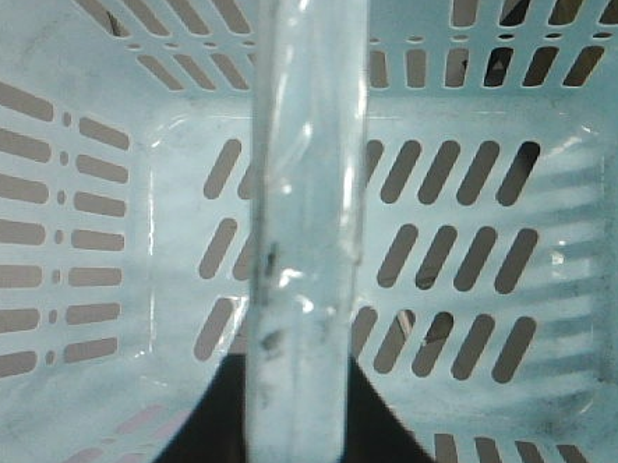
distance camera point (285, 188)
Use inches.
3.5 in.
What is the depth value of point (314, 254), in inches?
3.5 in.
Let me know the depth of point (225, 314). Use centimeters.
34.6 cm.
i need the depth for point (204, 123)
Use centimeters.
35.1 cm.
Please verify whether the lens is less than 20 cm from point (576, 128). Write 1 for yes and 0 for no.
0
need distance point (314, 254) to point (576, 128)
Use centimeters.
27.0 cm.
